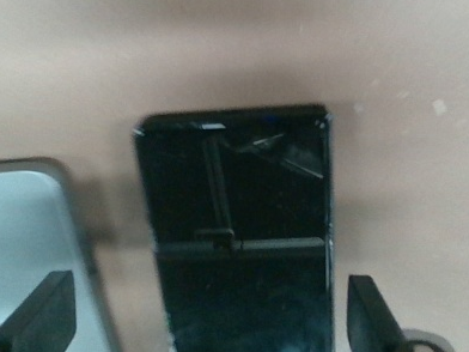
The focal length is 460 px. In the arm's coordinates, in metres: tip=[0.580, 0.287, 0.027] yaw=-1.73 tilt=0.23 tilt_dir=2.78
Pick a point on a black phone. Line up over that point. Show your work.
Black phone: at (238, 248)
Where the gripper would land: (221, 253)
Error right in the image ≈ 0.007 m
Error up in the image ≈ 0.002 m
Image right, in the arm's axes = (cos(yaw), sin(yaw)) = (cos(-1.73), sin(-1.73)) = (-0.159, -0.987)
Image up, in the arm's axes = (-sin(yaw), cos(yaw)) = (0.987, -0.159)
Move = error right * image right + error up * image up = 0.007 * (-0.159, -0.987) + 0.002 * (0.987, -0.159) = (0.001, -0.007) m
New position = tip + move = (0.580, 0.287) + (0.001, -0.007) = (0.581, 0.280) m
Distance to move = sqrt(0.001^2 + (-0.007)^2) = 0.007 m
Lined up before moving (within 0.02 m)? 0.007 < 0.02, so yes
